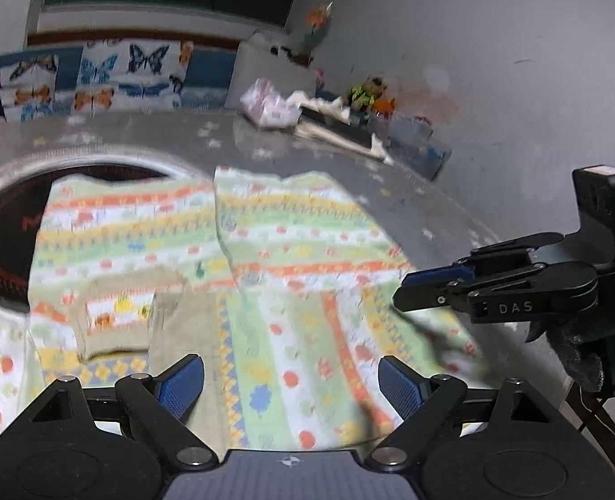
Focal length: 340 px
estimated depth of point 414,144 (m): 1.59
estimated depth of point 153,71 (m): 1.44
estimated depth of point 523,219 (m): 1.41
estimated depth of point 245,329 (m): 0.17
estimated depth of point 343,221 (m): 0.34
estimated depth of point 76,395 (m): 0.07
